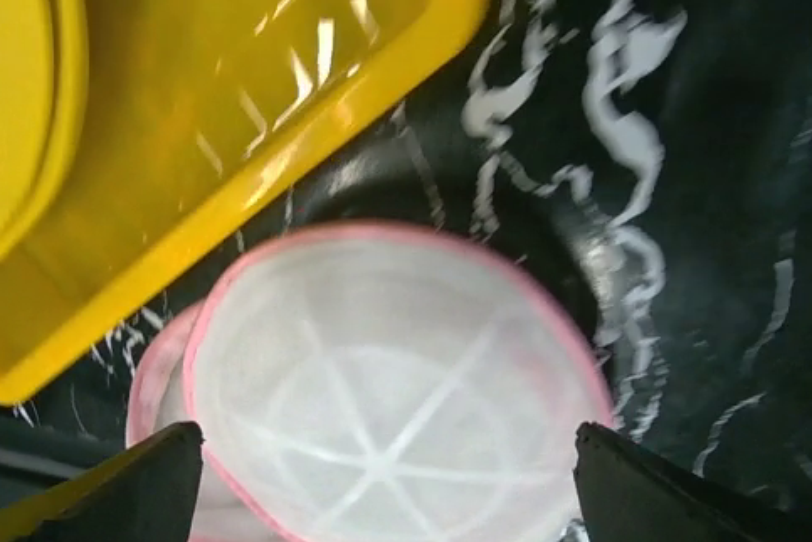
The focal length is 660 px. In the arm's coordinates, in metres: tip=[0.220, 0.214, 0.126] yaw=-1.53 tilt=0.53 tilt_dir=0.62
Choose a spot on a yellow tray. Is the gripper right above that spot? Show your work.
Yellow tray: pixel (244, 59)
Going straight down, the gripper lands at: (459, 316)
Offset right in the image ≈ -0.087 m
Offset up in the image ≈ 0.078 m
Image right, in the arm's axes = (cos(yaw), sin(yaw)) = (cos(-1.53), sin(-1.53)) = (0.041, -0.999)
Image up, in the arm's axes = (-sin(yaw), cos(yaw)) = (0.999, 0.041)
Move = offset right · image right + offset up · image up = -0.087 · (0.041, -0.999) + 0.078 · (0.999, 0.041) = (0.074, 0.090) m
Goal = tip + move = (0.220, 0.214) + (0.074, 0.090) = (0.294, 0.304) m
Distance to move = √(0.074² + 0.090²) = 0.117 m
Lined up (within 0.02 m)? 0.117 ≥ 0.02, so no
